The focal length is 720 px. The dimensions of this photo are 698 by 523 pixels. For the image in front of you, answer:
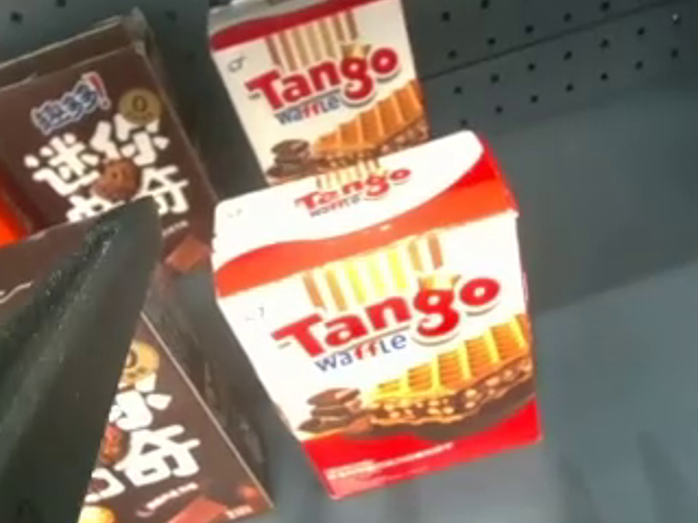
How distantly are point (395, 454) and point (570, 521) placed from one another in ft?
0.247

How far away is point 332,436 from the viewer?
28.3 cm

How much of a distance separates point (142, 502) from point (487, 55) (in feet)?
1.029

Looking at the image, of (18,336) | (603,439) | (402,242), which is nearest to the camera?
(18,336)

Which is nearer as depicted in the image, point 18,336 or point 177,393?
point 18,336

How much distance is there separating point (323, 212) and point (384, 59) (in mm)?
162

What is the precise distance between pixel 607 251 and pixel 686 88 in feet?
0.518

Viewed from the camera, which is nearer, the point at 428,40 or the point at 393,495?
the point at 393,495

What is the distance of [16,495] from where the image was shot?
0.260 feet

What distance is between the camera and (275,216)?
0.238 m

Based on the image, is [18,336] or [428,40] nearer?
[18,336]

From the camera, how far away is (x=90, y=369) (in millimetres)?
98

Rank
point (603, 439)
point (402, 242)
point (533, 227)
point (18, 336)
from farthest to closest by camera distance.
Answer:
point (533, 227) > point (603, 439) > point (402, 242) > point (18, 336)

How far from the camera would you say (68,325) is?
0.094 meters

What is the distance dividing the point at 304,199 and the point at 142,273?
12.8cm

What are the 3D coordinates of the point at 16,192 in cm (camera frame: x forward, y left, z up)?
(40.0, 18.2, 3.8)

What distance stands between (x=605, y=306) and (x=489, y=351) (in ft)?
0.387

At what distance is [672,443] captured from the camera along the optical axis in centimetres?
29.5

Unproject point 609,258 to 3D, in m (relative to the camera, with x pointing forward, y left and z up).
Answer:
(0.375, -0.139, 0.002)

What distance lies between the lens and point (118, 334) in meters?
0.109

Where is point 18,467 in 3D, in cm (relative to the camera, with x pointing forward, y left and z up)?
(8.0, 3.6, -2.3)

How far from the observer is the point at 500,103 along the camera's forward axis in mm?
456

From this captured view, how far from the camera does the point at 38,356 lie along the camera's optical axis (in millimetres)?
91
